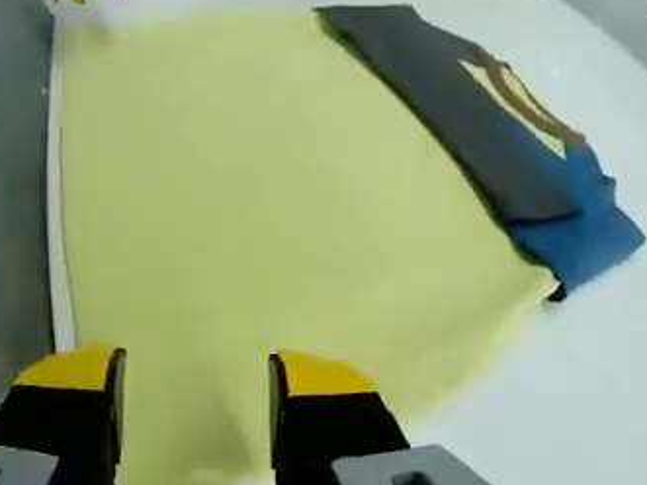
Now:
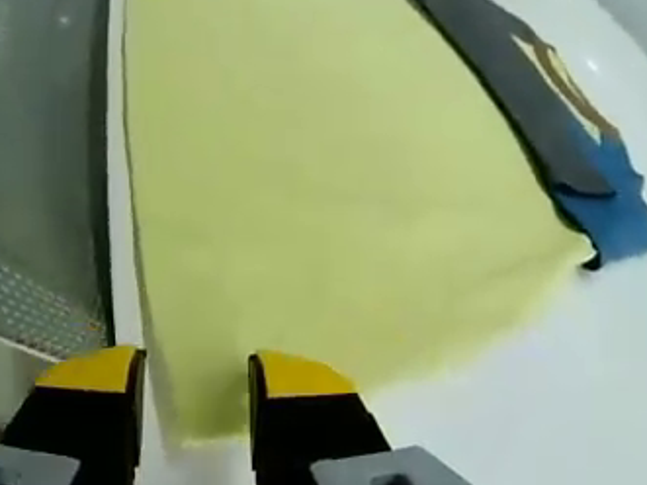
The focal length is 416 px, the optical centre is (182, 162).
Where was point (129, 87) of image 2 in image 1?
[70, 193]
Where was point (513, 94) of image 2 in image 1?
[464, 128]
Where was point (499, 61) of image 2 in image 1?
[444, 97]
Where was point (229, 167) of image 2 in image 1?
[164, 265]
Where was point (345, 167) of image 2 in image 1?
[279, 247]
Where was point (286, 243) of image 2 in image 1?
[220, 333]
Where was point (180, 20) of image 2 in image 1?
[117, 115]
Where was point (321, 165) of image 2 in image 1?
[254, 250]
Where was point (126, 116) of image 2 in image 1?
[67, 224]
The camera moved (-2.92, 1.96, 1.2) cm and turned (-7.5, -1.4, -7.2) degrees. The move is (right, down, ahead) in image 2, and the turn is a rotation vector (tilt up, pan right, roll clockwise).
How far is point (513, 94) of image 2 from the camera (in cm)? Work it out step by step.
Match in image 1: (464, 128)
Lens distortion: too large to triangulate
Depth by eye ≈ 23.6 cm
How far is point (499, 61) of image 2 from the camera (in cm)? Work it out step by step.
Match in image 1: (444, 97)
Lens distortion: too large to triangulate
Depth by eye ≈ 26.3 cm
